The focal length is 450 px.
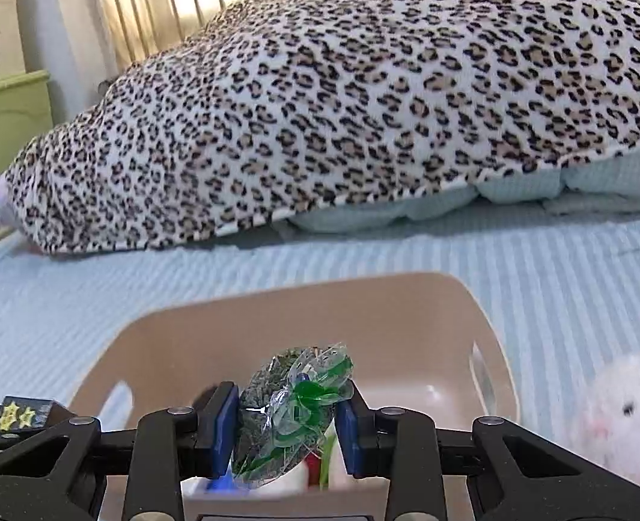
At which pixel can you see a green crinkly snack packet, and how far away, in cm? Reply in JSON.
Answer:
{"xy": [290, 421], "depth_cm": 11.5}

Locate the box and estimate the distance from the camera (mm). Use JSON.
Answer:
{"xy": [26, 412], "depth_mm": 173}

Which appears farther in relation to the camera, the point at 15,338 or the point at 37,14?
the point at 37,14

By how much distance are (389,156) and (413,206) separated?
10.3 centimetres

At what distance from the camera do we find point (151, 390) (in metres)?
0.38

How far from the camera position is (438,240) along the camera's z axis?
24.70 inches

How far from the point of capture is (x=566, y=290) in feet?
1.50

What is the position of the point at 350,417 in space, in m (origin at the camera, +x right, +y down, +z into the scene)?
(0.008, 0.037, 0.103)

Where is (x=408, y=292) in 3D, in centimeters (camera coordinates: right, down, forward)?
(7.3, 2.6, 36.5)

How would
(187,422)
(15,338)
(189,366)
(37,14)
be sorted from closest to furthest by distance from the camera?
(187,422), (189,366), (15,338), (37,14)

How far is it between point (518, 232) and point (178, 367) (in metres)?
0.48

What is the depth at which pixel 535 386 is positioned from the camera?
352 millimetres

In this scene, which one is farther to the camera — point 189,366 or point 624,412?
point 189,366

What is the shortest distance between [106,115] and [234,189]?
0.36 m

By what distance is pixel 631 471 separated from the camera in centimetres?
16.5

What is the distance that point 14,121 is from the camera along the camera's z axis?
1150 mm

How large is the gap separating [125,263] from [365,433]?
0.75 m

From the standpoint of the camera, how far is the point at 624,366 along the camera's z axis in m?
0.24

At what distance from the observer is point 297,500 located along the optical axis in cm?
19.1
